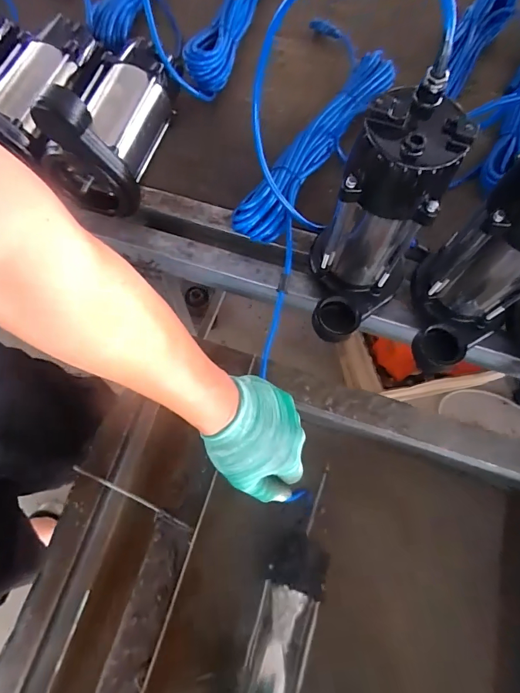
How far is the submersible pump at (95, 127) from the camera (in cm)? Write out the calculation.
Edge pixels: (130, 41), (129, 216)
True size ~ 22.7 cm
Apparent size = sqrt((130 - 129)**2 + (216 - 41)**2) = 175 px
Focal length ~ 400 px
Distance = focal length * true size / apparent size = 400 * 22.7 / 175 = 51.9 cm
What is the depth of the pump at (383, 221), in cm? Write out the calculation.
Edge pixels: (446, 73), (316, 335)
True size ~ 29.8 cm
Apparent size = sqrt((446 - 316)**2 + (335 - 73)**2) = 292 px
Distance = focal length * true size / apparent size = 400 * 29.8 / 292 = 40.8 cm
